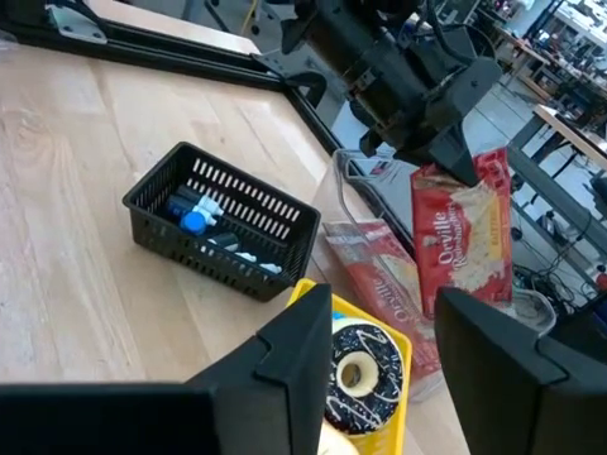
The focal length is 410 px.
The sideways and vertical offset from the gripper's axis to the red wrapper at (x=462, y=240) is 9.3 cm right and 7.8 cm down.
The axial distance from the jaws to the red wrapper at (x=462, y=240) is 23.5 cm.
